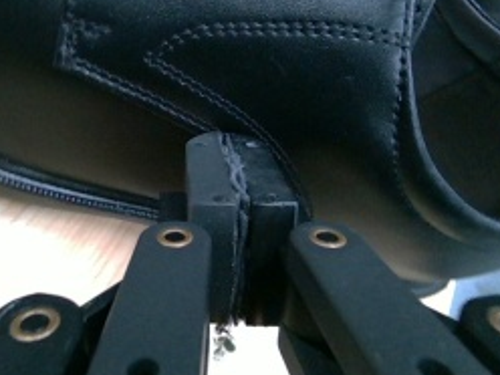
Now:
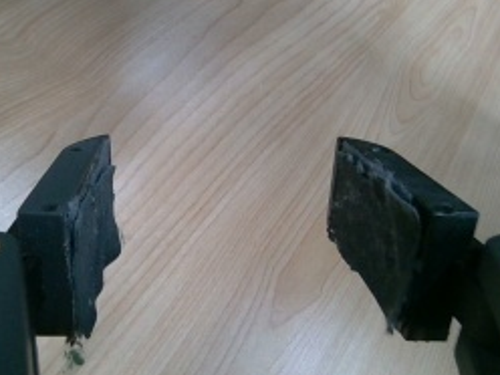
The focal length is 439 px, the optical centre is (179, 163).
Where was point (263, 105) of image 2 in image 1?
hidden
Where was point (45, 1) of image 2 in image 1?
out of view
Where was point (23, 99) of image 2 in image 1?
out of view
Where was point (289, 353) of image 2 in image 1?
out of view
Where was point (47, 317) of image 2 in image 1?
on the gripper
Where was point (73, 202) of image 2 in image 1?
on the gripper
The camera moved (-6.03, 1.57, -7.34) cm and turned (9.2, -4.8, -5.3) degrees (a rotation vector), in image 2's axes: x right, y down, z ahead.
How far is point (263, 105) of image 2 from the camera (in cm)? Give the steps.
Match in image 1: hidden, so can't triangulate
Estimated depth ≈ 24.9 cm
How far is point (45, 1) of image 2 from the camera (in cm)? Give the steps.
Match in image 1: out of view, so can't triangulate
Estimated depth ≈ 22.1 cm
